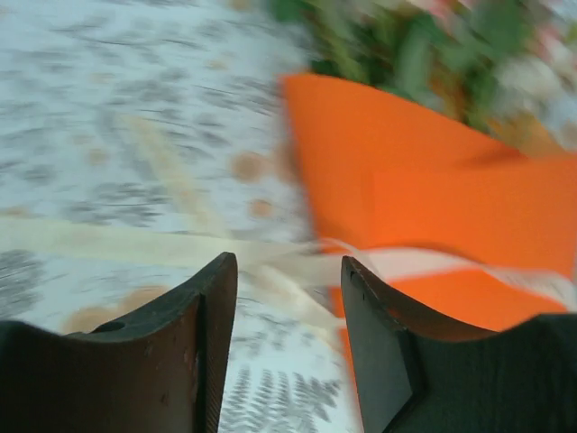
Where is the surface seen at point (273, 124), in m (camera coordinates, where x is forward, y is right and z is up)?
(0.321, -0.010, 0.084)

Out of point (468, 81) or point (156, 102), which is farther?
point (468, 81)

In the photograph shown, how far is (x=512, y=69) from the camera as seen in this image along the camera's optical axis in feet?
1.181

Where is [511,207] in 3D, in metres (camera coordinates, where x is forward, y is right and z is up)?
(0.325, 0.210, 0.009)

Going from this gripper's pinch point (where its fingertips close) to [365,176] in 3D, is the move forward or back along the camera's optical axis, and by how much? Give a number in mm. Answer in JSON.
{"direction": "forward", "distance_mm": 135}

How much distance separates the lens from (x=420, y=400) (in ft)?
0.201

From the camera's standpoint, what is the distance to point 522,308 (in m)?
0.308

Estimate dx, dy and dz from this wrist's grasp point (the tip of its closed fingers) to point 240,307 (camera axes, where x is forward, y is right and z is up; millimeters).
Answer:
(135, -37, -54)

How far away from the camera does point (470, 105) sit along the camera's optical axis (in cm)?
36.5

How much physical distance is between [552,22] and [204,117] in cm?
35.0

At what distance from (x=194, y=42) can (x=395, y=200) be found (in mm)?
225

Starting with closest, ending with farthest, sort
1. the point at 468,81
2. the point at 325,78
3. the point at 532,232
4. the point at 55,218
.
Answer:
1. the point at 55,218
2. the point at 325,78
3. the point at 532,232
4. the point at 468,81

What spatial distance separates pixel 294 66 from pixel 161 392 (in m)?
0.327

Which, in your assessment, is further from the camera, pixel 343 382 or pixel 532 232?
pixel 532 232

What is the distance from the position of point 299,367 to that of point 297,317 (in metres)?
0.040

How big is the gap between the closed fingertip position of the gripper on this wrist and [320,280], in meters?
0.163

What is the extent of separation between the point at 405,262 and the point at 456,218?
0.225 ft

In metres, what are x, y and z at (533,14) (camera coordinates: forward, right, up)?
(0.341, 0.242, 0.197)

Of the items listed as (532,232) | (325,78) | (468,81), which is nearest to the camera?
(325,78)

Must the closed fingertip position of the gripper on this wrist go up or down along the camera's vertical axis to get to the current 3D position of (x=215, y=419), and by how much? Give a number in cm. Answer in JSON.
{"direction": "down", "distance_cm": 4.3}

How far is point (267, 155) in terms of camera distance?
0.314 meters

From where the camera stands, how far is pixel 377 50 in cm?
32.7

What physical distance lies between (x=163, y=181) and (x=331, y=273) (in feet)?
0.515

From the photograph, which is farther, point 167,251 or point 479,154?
point 479,154

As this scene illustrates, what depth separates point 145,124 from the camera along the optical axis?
0.953 feet

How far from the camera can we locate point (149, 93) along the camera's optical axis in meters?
0.296

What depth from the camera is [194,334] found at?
84 mm
